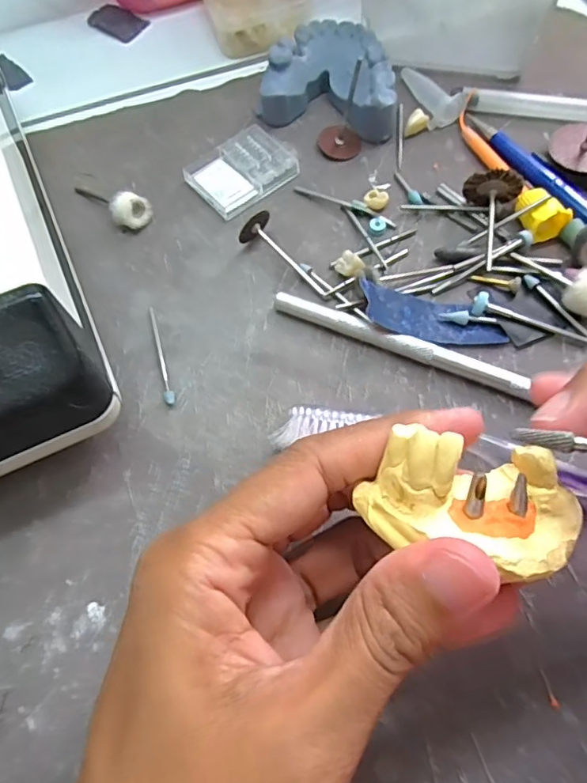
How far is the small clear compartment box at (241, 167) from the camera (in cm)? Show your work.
Endpoints: (202, 199), (288, 144)
Physical size ≈ 4.8 cm
Apparent size = √((288 - 202)² + (199 - 144)²) = 102 px
Focal length ≈ 550 px
Depth = focal length · physical size / apparent size = 550 · 4.8 / 102 = 25.9 cm
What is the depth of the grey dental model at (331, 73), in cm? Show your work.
Endpoints: (259, 90), (396, 91)
Physical size ≈ 6.7 cm
Apparent size = √((396 - 259)² + (91 - 90)²) = 137 px
Depth = focal length · physical size / apparent size = 550 · 6.7 / 137 = 26.9 cm
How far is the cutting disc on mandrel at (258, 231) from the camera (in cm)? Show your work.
Endpoints: (259, 211), (323, 298)
Physical size ≈ 4.5 cm
Apparent size = √((323 - 259)² + (298 - 211)²) = 108 px
Depth = focal length · physical size / apparent size = 550 · 4.5 / 108 = 22.9 cm
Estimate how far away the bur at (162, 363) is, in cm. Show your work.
Endpoints: (151, 307), (171, 408)
Physical size ≈ 4.1 cm
Apparent size = √((171 - 151)² + (408 - 307)²) = 103 px
Depth = focal length · physical size / apparent size = 550 · 4.1 / 103 = 21.9 cm
